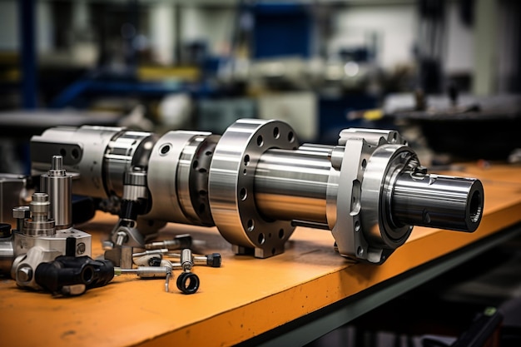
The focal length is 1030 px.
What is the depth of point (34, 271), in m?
1.52
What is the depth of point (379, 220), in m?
1.64
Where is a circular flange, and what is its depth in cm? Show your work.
Location: (241, 185)
Endpoints: (246, 119), (246, 247)
Span in pixels = 247 − 119 = 128 px
Real span ≈ 21.4 cm
Depth = focal length × real span / span in pixels = 1030 × 21.4 / 128 = 172.2 cm
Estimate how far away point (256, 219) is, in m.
1.75
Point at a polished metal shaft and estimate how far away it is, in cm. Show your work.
Location: (406, 200)
Endpoints: (255, 180), (481, 207)
Span in pixels = √((481 − 255)² + (207 − 180)²) = 228 px
Real span ≈ 37.3 cm
Depth = focal length × real span / span in pixels = 1030 × 37.3 / 228 = 168.5 cm
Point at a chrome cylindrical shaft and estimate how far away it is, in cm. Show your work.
Location: (437, 201)
Endpoints: (391, 197), (482, 205)
Span in pixels = √((482 − 391)² + (205 − 197)²) = 91 px
Real span ≈ 14.4 cm
Depth = focal length × real span / span in pixels = 1030 × 14.4 / 91 = 163.0 cm
